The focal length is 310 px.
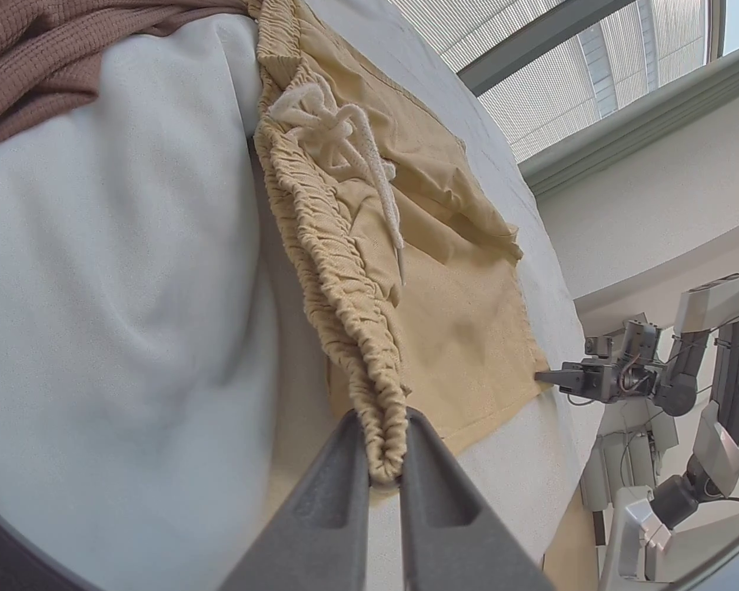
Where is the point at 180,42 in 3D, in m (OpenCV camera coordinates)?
(-0.089, -0.113, 0.097)

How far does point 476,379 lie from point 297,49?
10.99 inches

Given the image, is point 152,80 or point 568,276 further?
point 568,276

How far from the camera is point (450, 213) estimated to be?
0.900 feet

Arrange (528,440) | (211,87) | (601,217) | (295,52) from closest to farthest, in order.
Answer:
(211,87), (295,52), (528,440), (601,217)

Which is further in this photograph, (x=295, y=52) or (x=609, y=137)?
(x=609, y=137)

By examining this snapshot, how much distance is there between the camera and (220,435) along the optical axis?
92 millimetres

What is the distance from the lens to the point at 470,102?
37.72 inches

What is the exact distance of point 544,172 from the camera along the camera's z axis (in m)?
1.643

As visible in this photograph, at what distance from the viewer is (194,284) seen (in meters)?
0.098

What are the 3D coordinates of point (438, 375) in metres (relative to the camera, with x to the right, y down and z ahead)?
(0.051, 0.060, 0.222)

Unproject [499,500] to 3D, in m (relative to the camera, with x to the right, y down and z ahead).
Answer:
(0.115, 0.191, 0.241)

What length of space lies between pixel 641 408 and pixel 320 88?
2993mm

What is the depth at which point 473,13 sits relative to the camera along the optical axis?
0.895 metres

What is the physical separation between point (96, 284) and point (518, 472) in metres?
0.373

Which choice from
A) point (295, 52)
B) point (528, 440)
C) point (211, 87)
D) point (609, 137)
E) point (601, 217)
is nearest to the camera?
point (211, 87)

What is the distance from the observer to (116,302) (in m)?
0.073

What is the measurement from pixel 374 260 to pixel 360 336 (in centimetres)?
3.7

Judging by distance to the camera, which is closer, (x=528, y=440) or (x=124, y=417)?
(x=124, y=417)

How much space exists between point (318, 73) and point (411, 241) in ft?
0.445

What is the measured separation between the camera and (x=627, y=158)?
151.8 cm

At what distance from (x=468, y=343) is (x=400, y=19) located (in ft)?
3.274

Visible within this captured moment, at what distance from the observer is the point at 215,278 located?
105 millimetres
